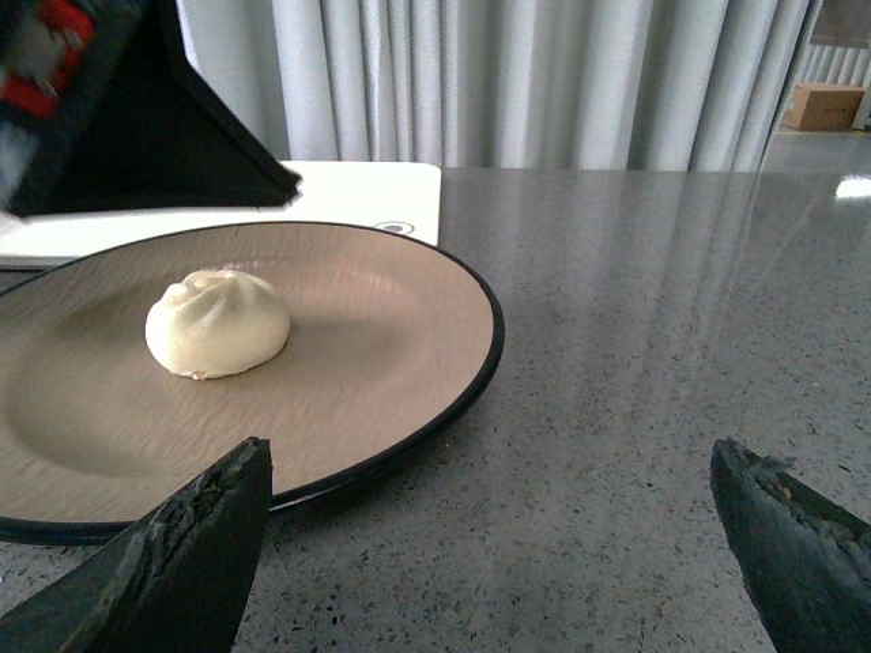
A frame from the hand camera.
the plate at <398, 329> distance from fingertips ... 0.155 meters
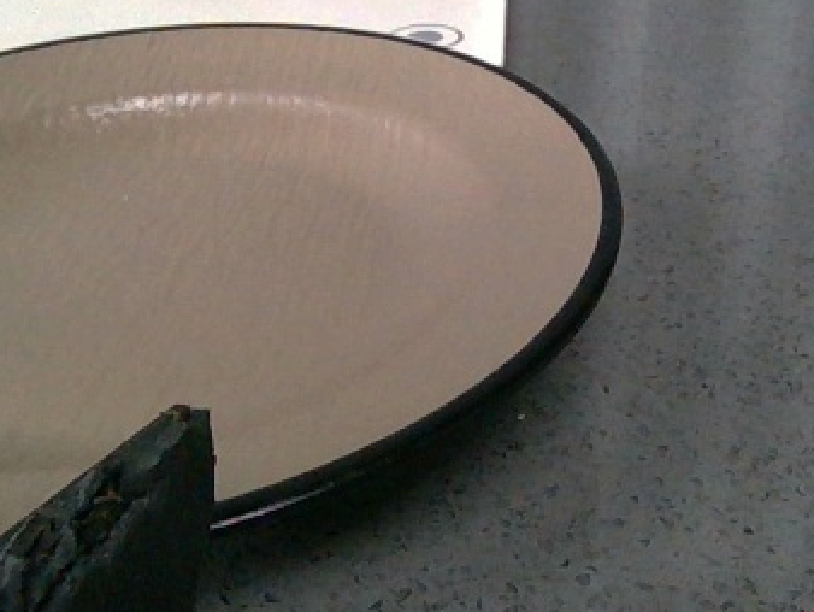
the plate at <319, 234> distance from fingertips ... 0.168 meters
